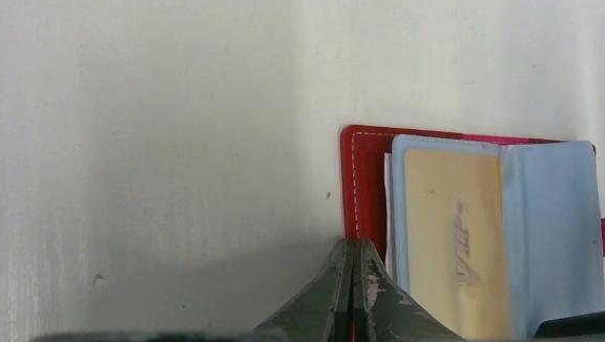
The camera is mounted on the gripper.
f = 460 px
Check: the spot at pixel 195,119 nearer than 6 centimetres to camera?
Nope.

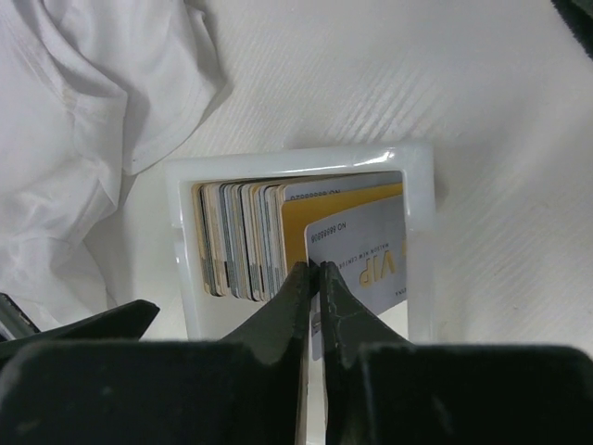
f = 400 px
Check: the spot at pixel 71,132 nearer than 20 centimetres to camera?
Nope.

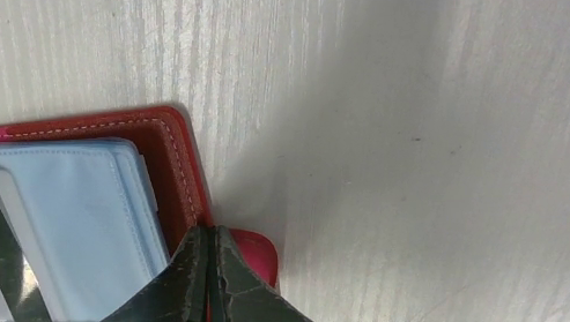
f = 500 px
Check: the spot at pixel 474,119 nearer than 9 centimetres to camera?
Nope.

